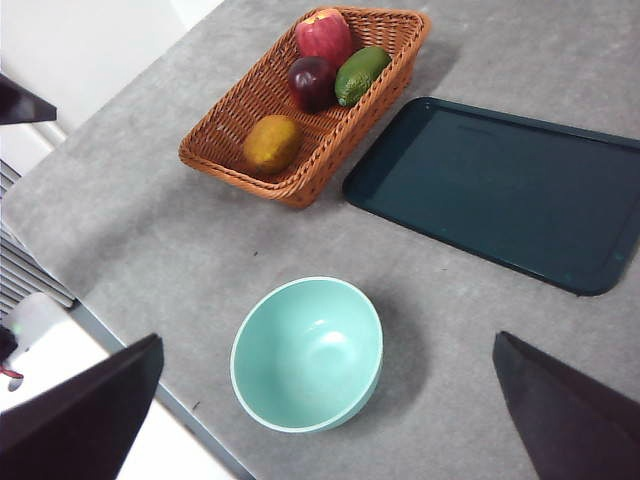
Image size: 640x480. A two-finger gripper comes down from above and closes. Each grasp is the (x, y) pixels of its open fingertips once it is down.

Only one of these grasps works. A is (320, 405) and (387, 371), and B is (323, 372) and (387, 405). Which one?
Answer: B

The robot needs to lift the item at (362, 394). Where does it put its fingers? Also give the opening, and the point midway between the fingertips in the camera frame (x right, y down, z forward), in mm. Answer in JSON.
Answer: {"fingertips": [[312, 375], [345, 442]], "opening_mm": 55, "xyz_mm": [0, 123, 330]}

